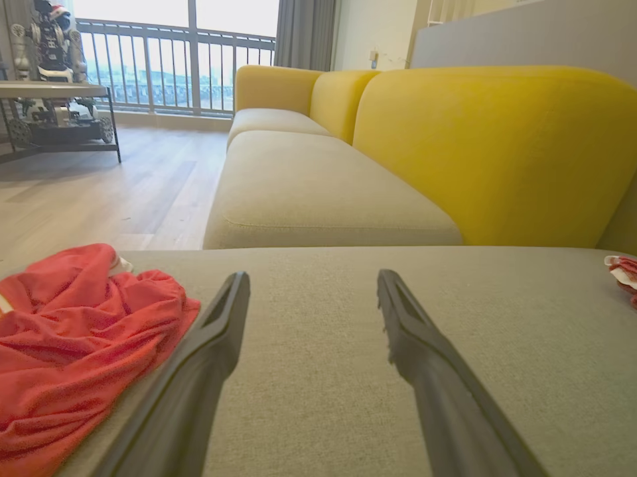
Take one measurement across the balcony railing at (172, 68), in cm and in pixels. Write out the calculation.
Physical span ≈ 86.5 cm
Opposite edges: (168, 112), (176, 26)
Span in the image = √((176 - 168)² + (112 - 26)²) = 86 px
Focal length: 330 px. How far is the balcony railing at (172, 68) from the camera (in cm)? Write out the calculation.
Depth = focal length × physical span / span in the image = 330 × 86.5 / 86 = 331.9 cm
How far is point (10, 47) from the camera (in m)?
2.399
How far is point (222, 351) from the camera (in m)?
0.077
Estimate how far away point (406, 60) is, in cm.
175.8
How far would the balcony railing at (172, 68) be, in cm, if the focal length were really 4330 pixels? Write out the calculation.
Depth = focal length × physical span / span in the image = 4330 × 86.5 / 86 = 4355.2 cm
